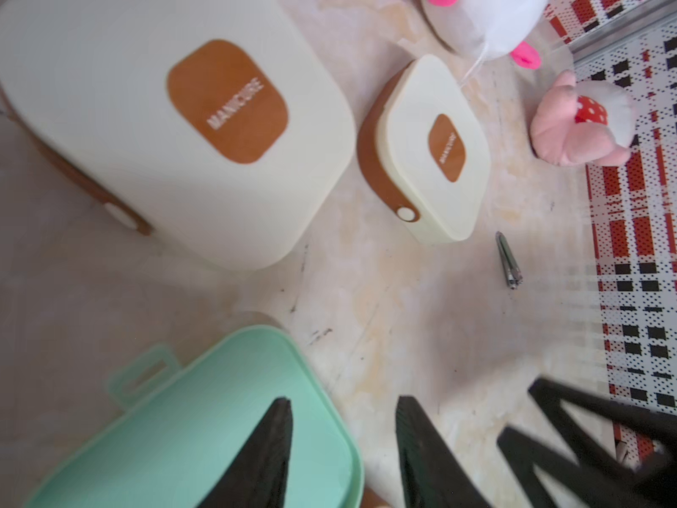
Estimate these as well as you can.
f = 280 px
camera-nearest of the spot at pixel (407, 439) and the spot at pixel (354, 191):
The spot at pixel (407, 439).
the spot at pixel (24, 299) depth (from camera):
0.092 m.
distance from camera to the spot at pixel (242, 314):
0.133 m.
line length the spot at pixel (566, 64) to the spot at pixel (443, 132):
0.522 m.
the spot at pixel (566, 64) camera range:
0.509 m.
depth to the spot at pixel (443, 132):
0.198 m.
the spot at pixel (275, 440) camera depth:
0.076 m.
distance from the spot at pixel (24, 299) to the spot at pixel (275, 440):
0.091 m.
